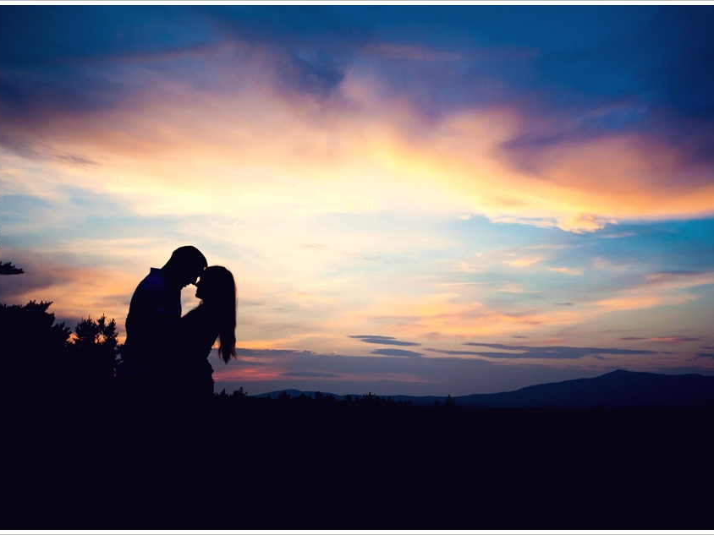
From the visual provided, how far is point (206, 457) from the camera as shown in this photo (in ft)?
18.1

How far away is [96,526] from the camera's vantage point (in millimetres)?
4396

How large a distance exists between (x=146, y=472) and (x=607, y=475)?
15.9ft

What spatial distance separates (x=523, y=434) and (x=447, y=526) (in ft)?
8.66

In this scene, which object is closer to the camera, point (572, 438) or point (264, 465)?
point (264, 465)

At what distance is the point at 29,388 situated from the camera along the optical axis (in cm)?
807

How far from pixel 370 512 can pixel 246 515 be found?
113 cm

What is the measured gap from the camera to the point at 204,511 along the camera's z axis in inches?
179

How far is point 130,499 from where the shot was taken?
4.68 metres

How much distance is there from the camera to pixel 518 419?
774 cm

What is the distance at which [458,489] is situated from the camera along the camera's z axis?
495cm

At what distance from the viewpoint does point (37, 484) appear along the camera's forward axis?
4914mm

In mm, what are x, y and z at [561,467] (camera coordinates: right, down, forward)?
(2258, 2218, 5462)

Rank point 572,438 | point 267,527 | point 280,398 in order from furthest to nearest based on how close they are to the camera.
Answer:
point 280,398, point 572,438, point 267,527

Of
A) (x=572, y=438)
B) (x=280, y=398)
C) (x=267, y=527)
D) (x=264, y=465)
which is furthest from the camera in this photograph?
(x=280, y=398)

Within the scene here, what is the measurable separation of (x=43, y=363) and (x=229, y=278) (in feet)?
29.6

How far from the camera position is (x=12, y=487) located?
16.0ft

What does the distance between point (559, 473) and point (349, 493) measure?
229cm

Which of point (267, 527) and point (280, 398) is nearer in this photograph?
point (267, 527)

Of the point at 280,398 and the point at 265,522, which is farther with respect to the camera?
the point at 280,398

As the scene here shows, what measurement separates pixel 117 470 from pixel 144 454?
1.32ft

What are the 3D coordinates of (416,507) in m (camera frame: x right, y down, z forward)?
(0.56, 2.25, 4.63)

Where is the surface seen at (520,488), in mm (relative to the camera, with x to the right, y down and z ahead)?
(1656, 2235, 5002)
